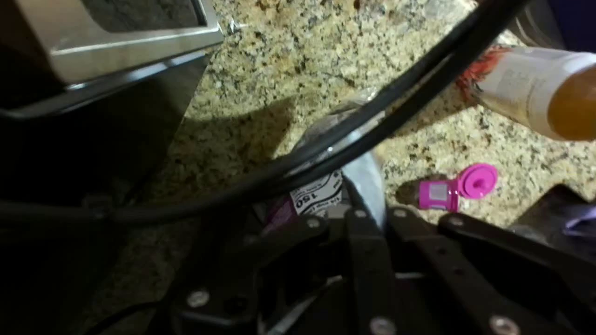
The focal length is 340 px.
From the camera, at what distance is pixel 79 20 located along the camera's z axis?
122mm

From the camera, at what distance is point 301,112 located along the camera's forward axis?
0.407 meters

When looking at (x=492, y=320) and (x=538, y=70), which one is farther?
(x=538, y=70)

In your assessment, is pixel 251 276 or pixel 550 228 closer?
pixel 251 276

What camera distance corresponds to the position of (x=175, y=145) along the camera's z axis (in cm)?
42.1

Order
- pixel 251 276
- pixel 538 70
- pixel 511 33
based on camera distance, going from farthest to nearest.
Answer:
pixel 511 33, pixel 538 70, pixel 251 276

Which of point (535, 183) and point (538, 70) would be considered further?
point (535, 183)

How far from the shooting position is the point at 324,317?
0.083m

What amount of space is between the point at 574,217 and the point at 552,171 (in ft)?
0.288

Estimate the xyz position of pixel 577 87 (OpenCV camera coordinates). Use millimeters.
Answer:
(191, -56, 235)

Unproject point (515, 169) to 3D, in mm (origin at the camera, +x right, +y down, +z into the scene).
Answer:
(278, 1, 442)

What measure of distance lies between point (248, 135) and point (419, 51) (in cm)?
21.8

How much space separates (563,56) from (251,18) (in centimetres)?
28.2

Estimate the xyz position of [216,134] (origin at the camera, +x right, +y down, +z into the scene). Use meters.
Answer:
(-0.101, -0.041, 0.415)

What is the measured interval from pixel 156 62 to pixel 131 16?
0.084 ft

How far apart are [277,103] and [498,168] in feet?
0.970

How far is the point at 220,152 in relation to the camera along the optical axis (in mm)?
425

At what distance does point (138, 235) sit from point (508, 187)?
50.4cm

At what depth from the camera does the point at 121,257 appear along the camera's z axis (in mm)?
484

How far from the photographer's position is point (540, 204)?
0.467 metres

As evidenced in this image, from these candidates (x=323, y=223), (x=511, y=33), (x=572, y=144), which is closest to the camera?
(x=323, y=223)

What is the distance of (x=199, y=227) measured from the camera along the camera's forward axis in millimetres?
467

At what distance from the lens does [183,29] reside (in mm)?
234
